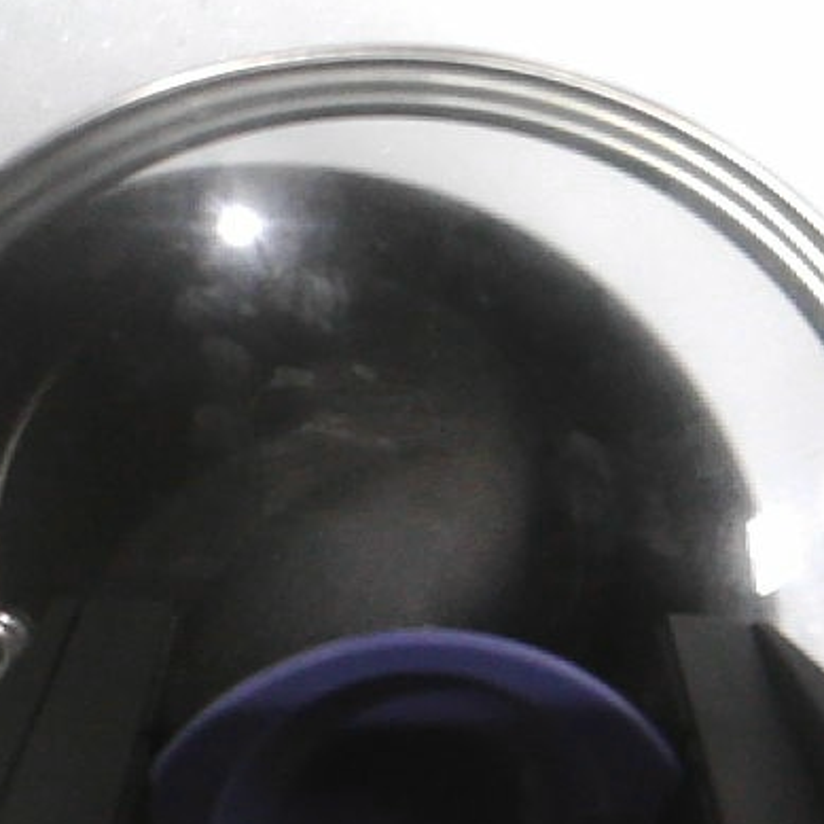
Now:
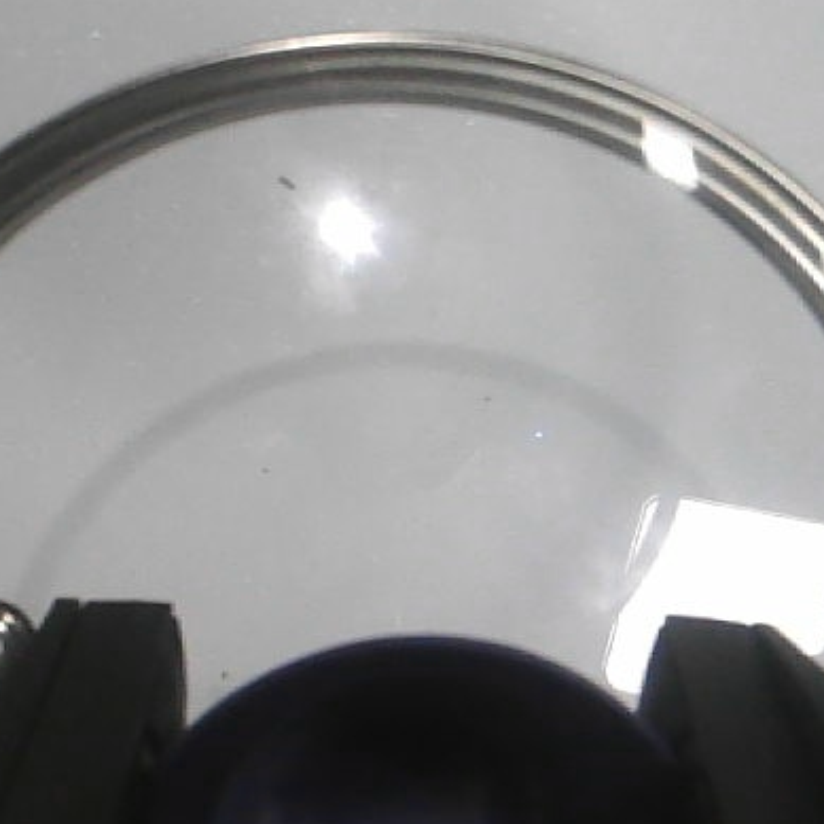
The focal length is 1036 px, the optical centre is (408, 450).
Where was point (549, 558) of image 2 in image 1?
out of view
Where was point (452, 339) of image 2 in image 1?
out of view
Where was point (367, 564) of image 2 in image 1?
out of view
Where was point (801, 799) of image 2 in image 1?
on the gripper
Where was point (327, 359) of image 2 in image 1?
out of view
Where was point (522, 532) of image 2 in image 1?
out of view
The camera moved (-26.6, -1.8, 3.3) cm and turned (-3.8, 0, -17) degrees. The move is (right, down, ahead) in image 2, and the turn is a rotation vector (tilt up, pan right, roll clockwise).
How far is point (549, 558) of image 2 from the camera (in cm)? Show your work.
In image 1: out of view, so can't triangulate
Depth ≈ 22.4 cm
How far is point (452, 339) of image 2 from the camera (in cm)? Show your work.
In image 1: out of view, so can't triangulate
Depth ≈ 21.4 cm
